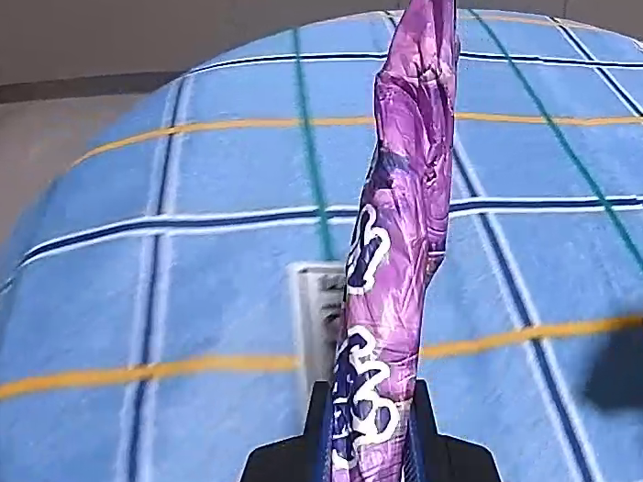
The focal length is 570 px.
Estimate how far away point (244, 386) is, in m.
0.200
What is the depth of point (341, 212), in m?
0.271
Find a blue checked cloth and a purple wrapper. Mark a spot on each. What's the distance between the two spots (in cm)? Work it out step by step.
Blue checked cloth: pixel (117, 371), depth ≈ 19.9 cm
Purple wrapper: pixel (398, 247), depth ≈ 12.1 cm
Difference across the image ≈ 11.1 cm
Depth difference = 19.9 − 12.1 = 7.8 cm
Straight-line distance = √(difference across the image² + depth difference²) = √(11.1² + 7.8²) = 13.6 cm
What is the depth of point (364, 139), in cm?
31.5
